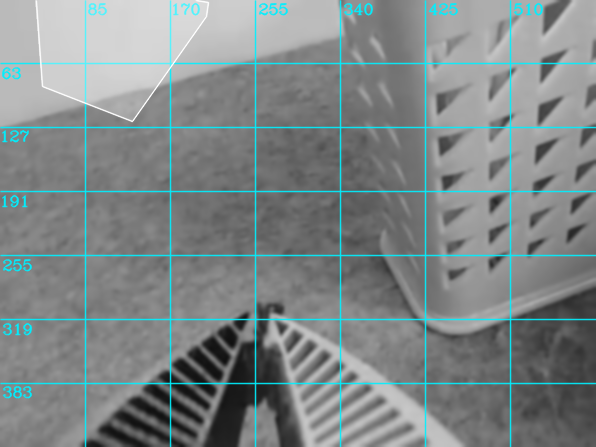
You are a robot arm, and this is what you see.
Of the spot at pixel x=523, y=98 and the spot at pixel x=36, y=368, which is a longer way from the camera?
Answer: I think the spot at pixel x=36, y=368.
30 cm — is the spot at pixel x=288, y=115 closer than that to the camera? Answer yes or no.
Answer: no
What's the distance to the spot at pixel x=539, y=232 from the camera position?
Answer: Its depth is about 22.5 cm.
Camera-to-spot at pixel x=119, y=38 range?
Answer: 44.5 cm.
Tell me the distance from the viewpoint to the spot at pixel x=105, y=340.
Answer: Estimated at 29.2 cm.
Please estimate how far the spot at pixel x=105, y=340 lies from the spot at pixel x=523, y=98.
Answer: Around 21.3 cm.
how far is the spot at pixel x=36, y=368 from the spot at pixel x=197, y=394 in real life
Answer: Best guess: 21.9 cm.
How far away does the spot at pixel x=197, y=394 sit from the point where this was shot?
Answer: I'd say 10.2 cm.
